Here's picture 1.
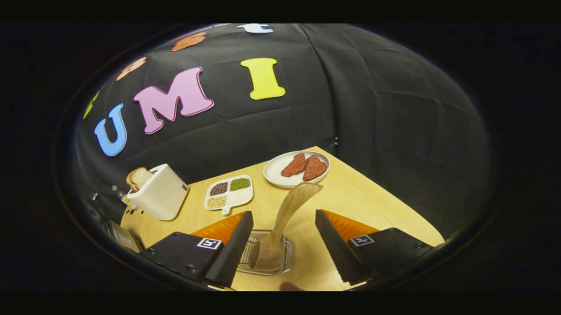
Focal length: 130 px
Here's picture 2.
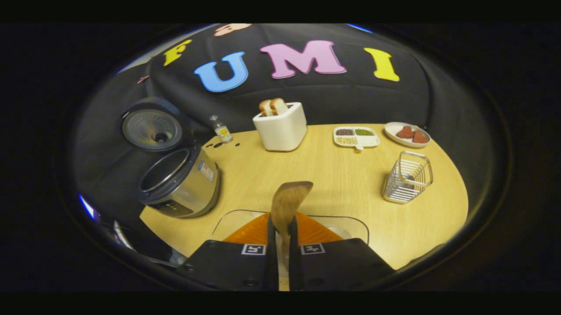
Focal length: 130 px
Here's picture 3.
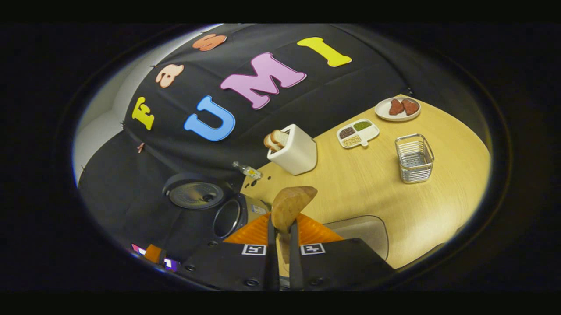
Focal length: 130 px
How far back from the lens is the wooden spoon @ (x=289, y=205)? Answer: 11.6 centimeters
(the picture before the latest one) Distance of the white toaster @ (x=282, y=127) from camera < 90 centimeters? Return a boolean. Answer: true
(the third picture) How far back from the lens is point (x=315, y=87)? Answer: 52.2 centimeters
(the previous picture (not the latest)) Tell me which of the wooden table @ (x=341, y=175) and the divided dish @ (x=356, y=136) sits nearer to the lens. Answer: the wooden table
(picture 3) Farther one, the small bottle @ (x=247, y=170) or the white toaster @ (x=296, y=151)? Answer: the small bottle
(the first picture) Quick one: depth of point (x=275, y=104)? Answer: 50.4 centimeters
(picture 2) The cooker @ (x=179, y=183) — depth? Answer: 21.6 centimeters
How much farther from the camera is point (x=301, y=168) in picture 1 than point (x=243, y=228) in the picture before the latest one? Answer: 27.5 centimeters
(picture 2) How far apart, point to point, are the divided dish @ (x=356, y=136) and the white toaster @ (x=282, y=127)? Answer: 26.7 centimeters
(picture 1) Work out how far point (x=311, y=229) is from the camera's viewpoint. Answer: 21.1 centimeters
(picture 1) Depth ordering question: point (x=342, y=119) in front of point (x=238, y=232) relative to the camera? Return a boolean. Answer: false
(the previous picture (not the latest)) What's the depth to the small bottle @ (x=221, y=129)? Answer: 60.3 centimeters
